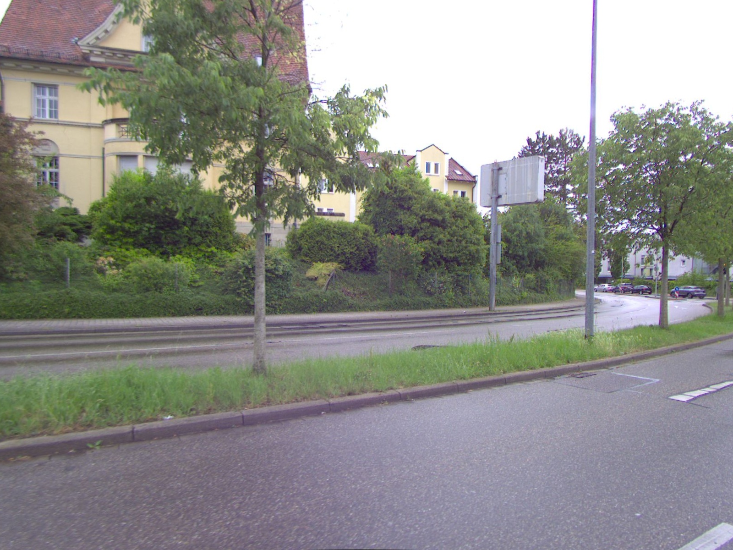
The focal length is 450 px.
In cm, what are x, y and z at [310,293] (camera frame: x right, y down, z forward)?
(-215, 68, 1737)

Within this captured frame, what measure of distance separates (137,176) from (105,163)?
16.3 ft

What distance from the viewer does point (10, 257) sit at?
46.1 feet

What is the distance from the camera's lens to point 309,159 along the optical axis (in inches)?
210

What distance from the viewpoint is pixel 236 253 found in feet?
52.2

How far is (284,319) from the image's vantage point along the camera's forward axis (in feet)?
47.7

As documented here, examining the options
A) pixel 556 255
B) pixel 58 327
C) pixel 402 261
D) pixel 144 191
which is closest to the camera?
pixel 58 327

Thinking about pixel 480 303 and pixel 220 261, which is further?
pixel 480 303

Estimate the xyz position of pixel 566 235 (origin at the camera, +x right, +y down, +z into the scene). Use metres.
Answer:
(15.52, -2.94, 35.02)

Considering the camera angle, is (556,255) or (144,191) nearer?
(144,191)

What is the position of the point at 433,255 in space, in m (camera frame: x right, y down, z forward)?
(3.39, -0.95, 22.95)

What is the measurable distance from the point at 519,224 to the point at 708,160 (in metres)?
19.8

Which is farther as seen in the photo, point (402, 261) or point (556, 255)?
point (556, 255)

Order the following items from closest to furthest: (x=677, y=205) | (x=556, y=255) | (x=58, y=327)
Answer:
(x=58, y=327) < (x=677, y=205) < (x=556, y=255)

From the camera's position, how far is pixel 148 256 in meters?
14.8

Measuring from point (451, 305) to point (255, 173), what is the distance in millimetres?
17405

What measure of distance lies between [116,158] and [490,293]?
62.1ft

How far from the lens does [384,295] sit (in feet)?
65.8

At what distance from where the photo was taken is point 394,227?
23306mm

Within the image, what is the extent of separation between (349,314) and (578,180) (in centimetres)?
842

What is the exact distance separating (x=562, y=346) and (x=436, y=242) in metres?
14.6

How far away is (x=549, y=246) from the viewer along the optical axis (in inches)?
1297

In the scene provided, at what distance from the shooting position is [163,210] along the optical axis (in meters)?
16.5
